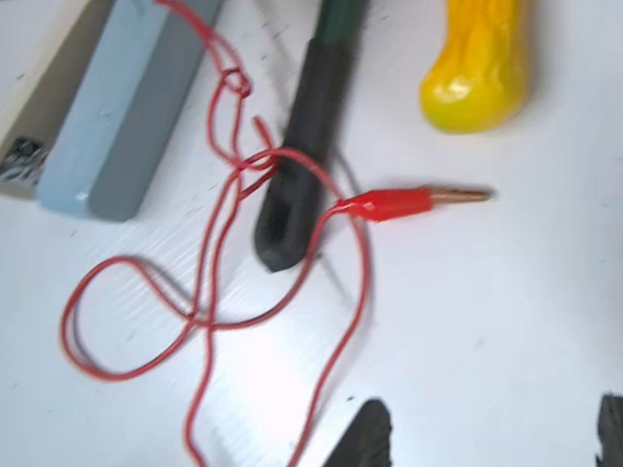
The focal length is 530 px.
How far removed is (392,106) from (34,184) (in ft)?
0.59

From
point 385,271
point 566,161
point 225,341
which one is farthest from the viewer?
point 225,341

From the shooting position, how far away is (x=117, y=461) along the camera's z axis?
0.957ft

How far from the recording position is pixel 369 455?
9.3cm

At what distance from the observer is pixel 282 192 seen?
26.6 centimetres

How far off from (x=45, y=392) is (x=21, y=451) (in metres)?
0.02

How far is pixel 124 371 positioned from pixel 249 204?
87mm

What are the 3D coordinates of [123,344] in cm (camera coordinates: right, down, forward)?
(-8.0, 4.4, 30.3)

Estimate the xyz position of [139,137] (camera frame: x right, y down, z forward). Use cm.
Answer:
(-7.9, -4.7, 30.0)

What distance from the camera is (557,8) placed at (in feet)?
0.76

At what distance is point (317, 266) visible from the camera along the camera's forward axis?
266 millimetres

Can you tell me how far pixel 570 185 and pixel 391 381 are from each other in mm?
112

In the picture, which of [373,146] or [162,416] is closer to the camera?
[373,146]

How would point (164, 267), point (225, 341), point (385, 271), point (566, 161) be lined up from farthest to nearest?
point (164, 267)
point (225, 341)
point (385, 271)
point (566, 161)

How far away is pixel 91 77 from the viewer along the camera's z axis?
0.974 feet

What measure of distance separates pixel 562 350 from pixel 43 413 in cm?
23.9

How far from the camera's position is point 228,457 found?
26.9cm

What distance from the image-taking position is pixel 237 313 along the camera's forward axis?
0.28 meters

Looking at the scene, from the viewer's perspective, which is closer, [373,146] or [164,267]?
[373,146]

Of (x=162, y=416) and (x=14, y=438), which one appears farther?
(x=14, y=438)

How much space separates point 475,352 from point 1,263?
25.0 centimetres

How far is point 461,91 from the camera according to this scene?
207 millimetres

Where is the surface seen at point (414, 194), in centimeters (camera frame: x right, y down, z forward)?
(4.6, -1.6, 23.8)
